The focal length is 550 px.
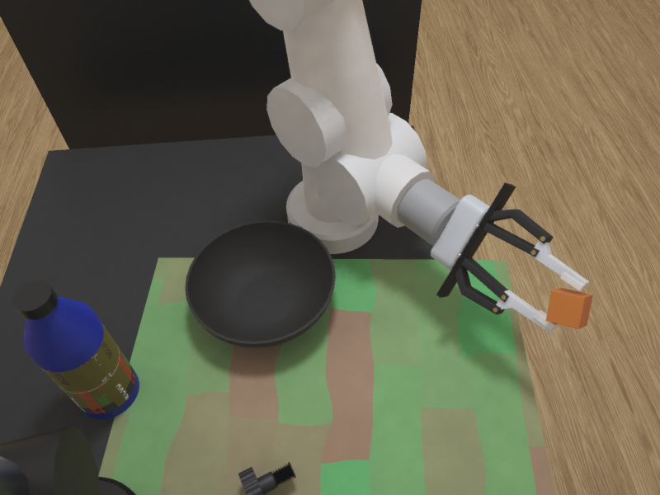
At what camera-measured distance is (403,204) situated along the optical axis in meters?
0.568

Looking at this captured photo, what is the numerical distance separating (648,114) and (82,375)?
1.957 metres

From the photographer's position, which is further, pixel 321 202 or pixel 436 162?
pixel 436 162

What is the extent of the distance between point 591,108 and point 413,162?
1.571 metres

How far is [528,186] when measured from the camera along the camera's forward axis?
1.664 metres

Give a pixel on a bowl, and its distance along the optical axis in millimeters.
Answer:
(261, 284), 666 millimeters

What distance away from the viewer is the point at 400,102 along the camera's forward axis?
908 millimetres

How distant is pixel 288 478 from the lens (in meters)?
0.510

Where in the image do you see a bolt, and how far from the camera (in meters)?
(265,480), 0.503 meters

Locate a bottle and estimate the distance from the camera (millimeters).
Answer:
(76, 351), 473 millimeters

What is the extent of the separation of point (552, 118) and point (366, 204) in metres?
1.511

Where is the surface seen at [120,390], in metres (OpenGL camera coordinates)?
(-0.209, -0.142, -0.550)

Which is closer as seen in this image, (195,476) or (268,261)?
(195,476)

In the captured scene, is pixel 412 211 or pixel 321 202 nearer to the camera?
pixel 412 211

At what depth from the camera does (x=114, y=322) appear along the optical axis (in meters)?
0.643

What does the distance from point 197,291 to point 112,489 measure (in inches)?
8.60

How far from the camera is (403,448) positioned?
54.5 cm

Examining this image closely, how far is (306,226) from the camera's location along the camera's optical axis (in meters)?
0.681

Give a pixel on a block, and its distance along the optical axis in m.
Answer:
[569, 308], 0.480 m

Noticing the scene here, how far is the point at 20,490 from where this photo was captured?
32.9 cm

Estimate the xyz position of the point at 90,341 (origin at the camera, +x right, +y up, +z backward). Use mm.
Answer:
(-209, -82, -482)
